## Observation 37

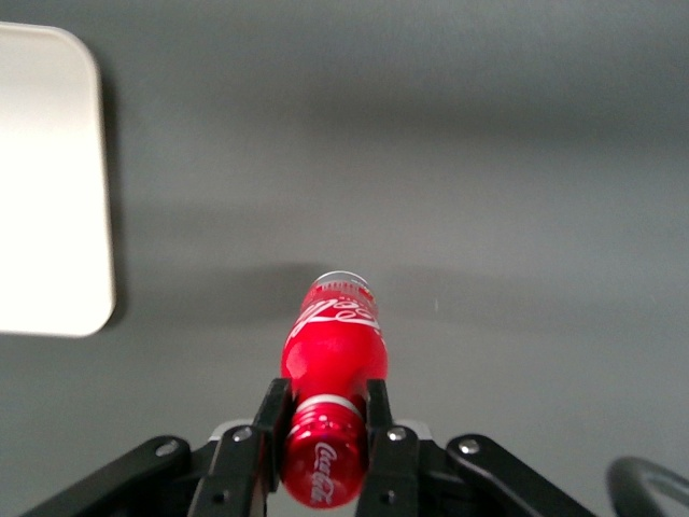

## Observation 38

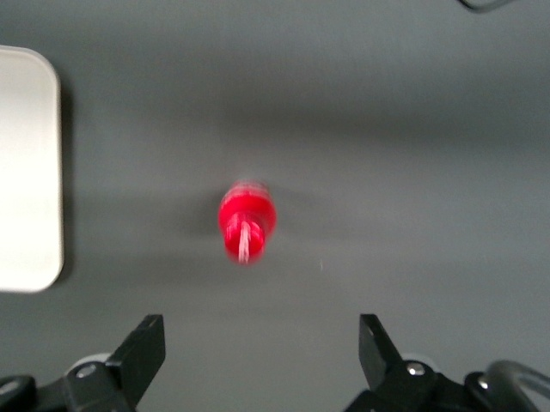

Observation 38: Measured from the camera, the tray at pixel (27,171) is 37.2 centimetres away.
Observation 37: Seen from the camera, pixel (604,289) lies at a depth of 36.3 centimetres.
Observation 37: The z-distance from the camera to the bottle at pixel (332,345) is 15.9 centimetres.
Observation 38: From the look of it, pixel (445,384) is 9.5 centimetres from the camera.
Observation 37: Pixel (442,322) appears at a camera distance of 36.8 centimetres.
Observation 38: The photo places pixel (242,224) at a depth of 27.7 centimetres.
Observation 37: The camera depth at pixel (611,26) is 31.6 centimetres.
